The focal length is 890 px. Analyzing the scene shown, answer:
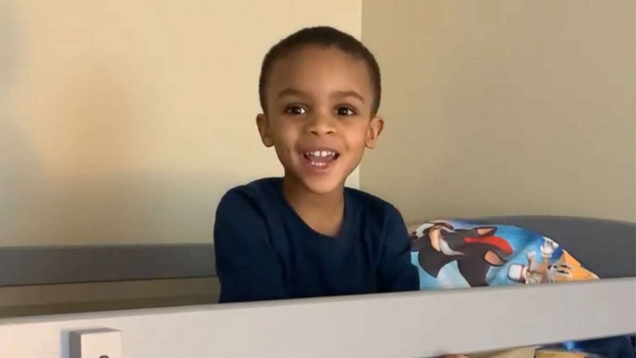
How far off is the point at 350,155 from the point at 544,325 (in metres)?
0.24

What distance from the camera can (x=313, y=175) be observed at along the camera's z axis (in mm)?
856

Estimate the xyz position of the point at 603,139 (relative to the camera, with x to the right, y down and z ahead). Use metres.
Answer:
(0.39, -0.05, 1.21)

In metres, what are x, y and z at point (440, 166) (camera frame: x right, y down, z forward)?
(0.21, -0.02, 1.48)

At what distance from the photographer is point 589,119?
1.23 m

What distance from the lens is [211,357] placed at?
58 cm

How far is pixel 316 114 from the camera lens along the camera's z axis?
832 millimetres

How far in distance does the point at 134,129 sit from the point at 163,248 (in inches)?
9.6

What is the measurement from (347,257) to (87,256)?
1.46 ft

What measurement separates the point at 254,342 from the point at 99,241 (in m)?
0.86

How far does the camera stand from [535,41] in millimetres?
1317

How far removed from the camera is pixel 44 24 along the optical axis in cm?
133

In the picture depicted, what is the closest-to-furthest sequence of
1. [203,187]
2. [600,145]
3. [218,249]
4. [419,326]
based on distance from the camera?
[419,326]
[218,249]
[600,145]
[203,187]

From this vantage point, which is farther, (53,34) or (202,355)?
(53,34)

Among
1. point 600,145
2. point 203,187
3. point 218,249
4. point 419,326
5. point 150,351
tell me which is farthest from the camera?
point 203,187

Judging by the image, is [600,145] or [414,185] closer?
[600,145]

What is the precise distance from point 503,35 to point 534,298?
70 centimetres

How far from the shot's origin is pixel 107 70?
4.57ft

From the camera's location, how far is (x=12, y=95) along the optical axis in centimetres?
130

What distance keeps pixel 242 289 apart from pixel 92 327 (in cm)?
32

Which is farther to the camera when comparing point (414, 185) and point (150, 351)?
point (414, 185)

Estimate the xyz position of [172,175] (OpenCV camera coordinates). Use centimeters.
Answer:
(-24, -1, 147)

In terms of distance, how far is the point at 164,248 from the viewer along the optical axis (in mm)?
1275
